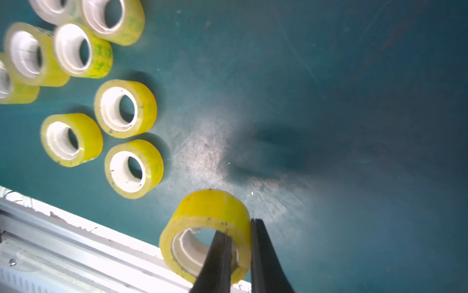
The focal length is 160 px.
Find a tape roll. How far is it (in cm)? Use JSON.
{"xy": [70, 156], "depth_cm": 15.4}
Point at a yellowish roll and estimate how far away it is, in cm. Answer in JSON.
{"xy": [132, 187], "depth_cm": 14.9}
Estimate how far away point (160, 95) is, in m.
0.145
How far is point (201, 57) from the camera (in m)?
0.133
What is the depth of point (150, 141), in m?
0.155
